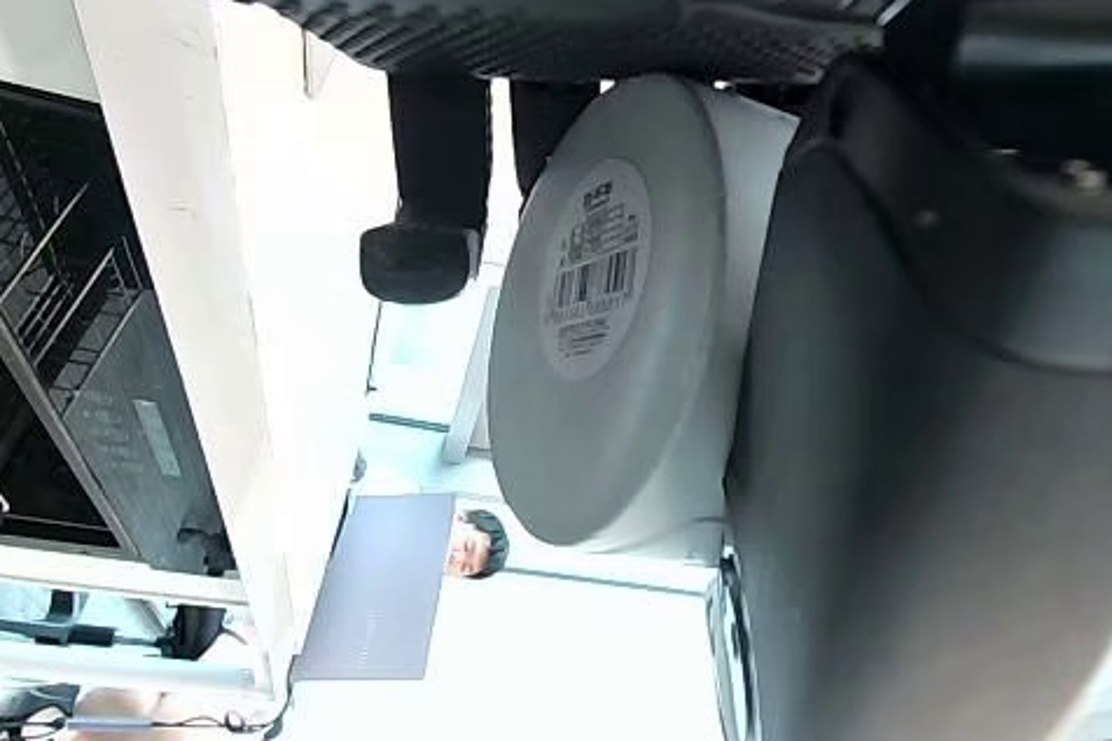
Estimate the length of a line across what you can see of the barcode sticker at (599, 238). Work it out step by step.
True size ≈ 3.0 cm
Opposite edges: (579, 376), (612, 159)
Apparent size = √((612 − 579)² + (376 − 159)²) = 219 px
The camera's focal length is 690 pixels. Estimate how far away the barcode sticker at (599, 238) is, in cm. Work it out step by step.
Depth = focal length × true size / apparent size = 690 × 3.0 / 219 = 9.5 cm
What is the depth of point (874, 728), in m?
0.062
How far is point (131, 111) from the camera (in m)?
0.222
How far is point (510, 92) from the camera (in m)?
0.133
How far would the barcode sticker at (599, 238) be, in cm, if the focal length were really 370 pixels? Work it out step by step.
Depth = focal length × true size / apparent size = 370 × 3.0 / 219 = 5.1 cm
